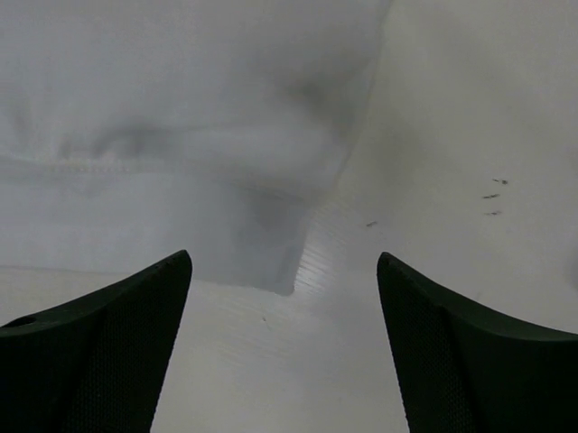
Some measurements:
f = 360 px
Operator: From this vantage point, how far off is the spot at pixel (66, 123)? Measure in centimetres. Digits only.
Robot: 16.5
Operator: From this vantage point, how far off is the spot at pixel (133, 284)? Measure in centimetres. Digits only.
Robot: 10.4
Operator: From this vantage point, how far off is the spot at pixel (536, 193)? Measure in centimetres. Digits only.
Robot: 23.4
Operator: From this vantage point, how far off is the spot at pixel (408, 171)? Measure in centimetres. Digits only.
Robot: 20.9
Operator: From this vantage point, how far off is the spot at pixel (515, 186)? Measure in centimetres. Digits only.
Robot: 22.8
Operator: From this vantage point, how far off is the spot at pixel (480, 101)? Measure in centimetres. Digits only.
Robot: 19.7
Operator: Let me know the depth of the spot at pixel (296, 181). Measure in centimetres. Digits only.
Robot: 20.0
